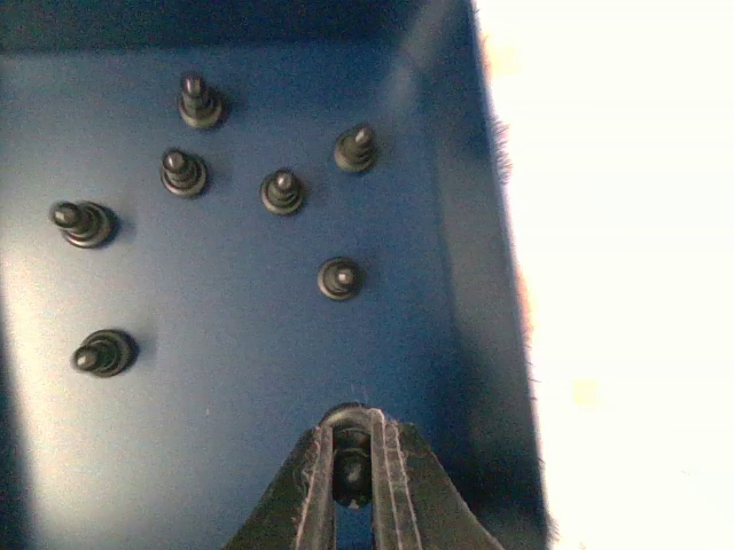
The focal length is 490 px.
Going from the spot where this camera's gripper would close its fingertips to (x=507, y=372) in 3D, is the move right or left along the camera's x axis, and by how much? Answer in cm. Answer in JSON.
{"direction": "right", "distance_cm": 4.2}

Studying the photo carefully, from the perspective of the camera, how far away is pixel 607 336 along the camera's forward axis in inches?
7.90

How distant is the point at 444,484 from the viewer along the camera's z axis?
0.069 metres

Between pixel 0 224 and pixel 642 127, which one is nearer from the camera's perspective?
pixel 0 224

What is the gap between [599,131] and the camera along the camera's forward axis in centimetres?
20.6

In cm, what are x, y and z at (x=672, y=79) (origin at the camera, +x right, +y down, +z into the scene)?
(13.1, -8.4, 21.5)

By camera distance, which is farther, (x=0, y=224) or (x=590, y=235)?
(x=590, y=235)

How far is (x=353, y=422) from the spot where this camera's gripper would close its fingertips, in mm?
6

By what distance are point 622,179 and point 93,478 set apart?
0.230 metres

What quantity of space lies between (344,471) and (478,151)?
0.099 metres

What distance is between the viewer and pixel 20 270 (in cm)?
16.0

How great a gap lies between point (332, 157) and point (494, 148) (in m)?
0.068

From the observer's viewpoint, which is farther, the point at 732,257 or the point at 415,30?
the point at 732,257

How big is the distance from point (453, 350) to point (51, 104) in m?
0.167

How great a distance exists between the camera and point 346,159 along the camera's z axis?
0.584 feet

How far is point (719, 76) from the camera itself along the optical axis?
0.219m

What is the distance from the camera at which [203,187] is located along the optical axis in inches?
6.81

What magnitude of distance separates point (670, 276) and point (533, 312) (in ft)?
0.210

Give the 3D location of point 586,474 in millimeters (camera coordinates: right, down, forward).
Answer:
(87, 79, 195)

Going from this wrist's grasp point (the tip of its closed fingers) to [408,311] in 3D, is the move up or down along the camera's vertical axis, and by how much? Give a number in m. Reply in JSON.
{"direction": "up", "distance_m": 0.021}

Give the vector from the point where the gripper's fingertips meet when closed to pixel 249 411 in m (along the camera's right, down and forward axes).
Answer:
(-0.040, 0.013, 0.076)

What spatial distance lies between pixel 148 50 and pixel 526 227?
0.510ft

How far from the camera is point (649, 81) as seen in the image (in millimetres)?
213

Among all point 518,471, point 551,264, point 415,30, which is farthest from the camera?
point 551,264

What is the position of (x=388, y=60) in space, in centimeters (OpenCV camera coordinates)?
(0.8, -8.2, 18.9)

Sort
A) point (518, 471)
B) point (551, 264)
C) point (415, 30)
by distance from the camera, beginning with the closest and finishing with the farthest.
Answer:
point (518, 471)
point (415, 30)
point (551, 264)

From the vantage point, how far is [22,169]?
162 millimetres
